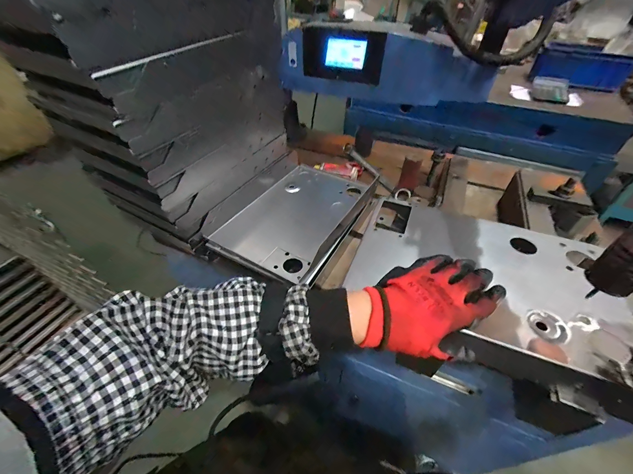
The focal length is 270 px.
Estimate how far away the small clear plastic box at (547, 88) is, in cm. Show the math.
Opposite edges: (531, 87), (569, 92)
Real size ≈ 14.7 cm
Apparent size = √((569 − 531)² + (92 − 87)²) = 38 px
Depth = focal length × real size ÷ apparent size = 270 × 14.7 ÷ 38 = 104.4 cm
